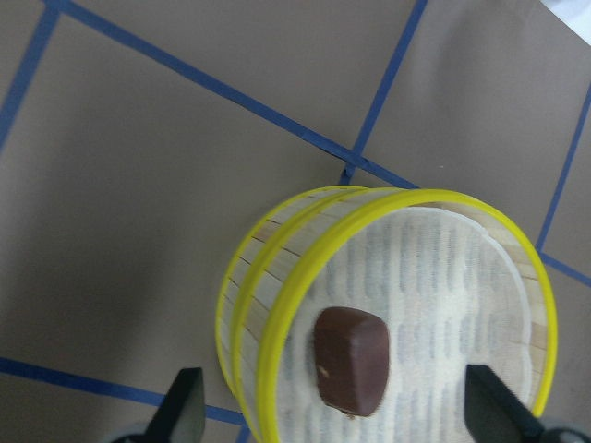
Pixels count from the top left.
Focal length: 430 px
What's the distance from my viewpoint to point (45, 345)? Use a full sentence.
Point (45, 345) lies at roughly 29.6 cm from the camera.
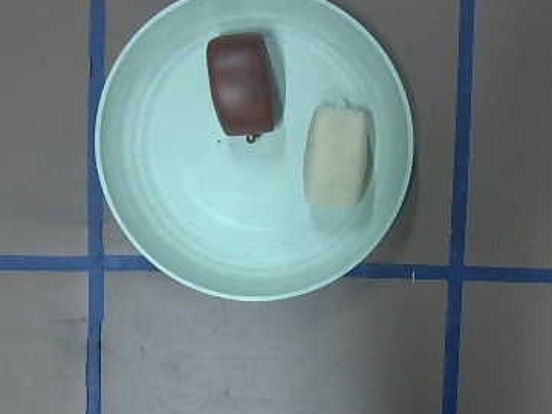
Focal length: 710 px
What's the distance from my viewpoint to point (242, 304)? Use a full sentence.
Point (242, 304) lies at roughly 47.9 cm from the camera.
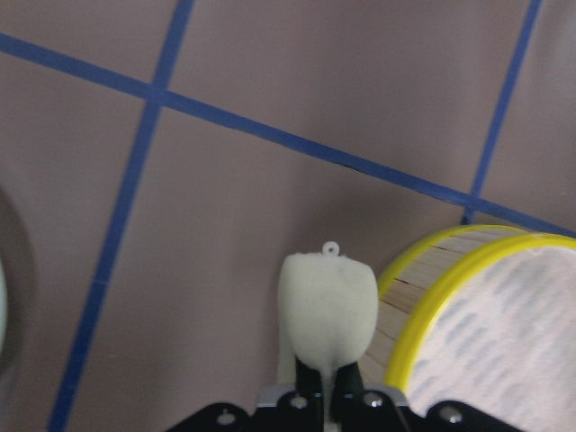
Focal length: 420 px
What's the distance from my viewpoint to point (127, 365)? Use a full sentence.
Point (127, 365) lies at roughly 25.3 cm from the camera.
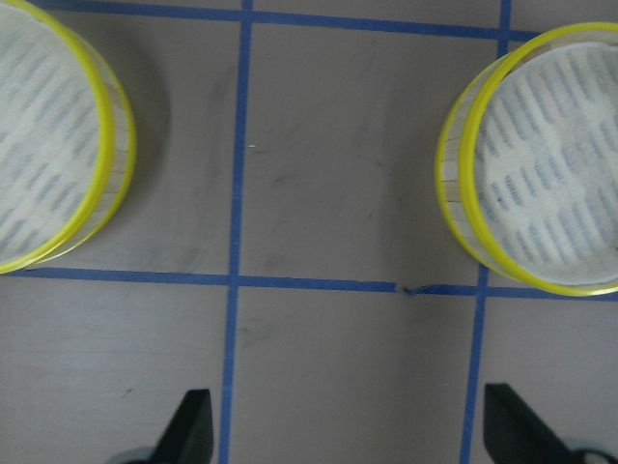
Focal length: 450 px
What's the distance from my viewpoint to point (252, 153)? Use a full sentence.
Point (252, 153) lies at roughly 40.5 cm from the camera.
